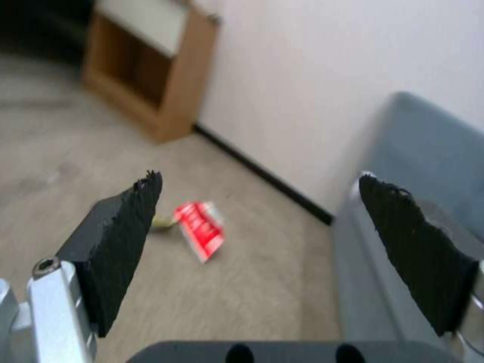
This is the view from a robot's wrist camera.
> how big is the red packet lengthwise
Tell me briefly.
14.2 cm, roughly.
